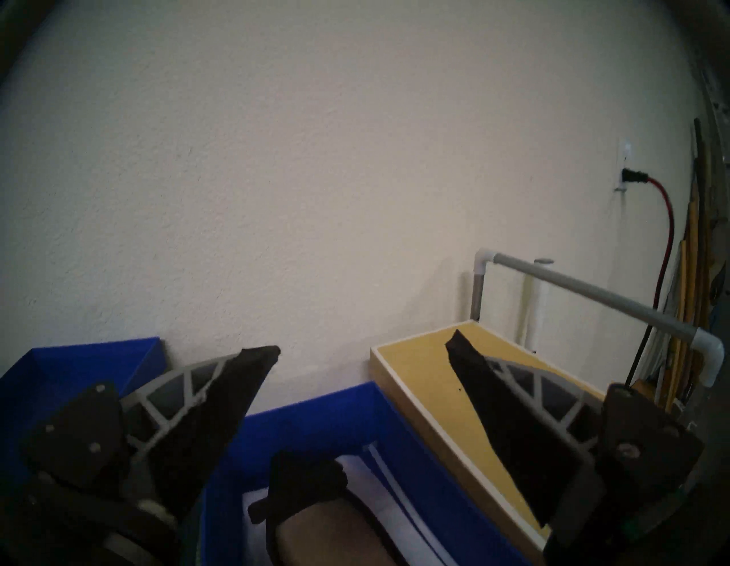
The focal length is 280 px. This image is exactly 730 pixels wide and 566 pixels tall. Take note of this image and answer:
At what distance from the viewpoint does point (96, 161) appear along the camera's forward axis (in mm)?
206

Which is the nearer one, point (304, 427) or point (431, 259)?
point (304, 427)

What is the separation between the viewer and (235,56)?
0.224m

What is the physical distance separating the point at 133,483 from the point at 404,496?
261 millimetres

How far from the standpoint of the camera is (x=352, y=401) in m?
0.277

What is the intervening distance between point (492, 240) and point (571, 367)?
19.19 inches

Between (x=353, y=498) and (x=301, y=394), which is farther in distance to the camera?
(x=301, y=394)

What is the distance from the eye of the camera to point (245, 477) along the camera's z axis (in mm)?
250

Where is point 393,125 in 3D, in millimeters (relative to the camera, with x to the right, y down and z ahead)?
(36, -168, 299)

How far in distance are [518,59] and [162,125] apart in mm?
448

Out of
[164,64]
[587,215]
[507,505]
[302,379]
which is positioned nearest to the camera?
[507,505]

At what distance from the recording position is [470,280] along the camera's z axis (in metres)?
0.407

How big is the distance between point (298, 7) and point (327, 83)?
8.3 centimetres

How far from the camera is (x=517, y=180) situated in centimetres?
38.7

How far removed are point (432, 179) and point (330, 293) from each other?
7.33 inches

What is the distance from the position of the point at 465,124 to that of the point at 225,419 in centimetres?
38.5

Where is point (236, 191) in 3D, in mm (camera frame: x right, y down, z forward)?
(-122, -84, 261)

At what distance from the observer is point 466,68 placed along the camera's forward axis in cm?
30.8

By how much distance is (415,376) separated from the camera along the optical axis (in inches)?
10.11

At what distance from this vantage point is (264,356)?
0.333 feet

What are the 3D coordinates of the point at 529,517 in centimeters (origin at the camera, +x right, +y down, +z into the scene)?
(9.1, 13.0, 12.0)

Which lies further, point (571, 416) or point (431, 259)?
point (431, 259)

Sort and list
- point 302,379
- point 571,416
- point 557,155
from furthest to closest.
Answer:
point 557,155, point 302,379, point 571,416
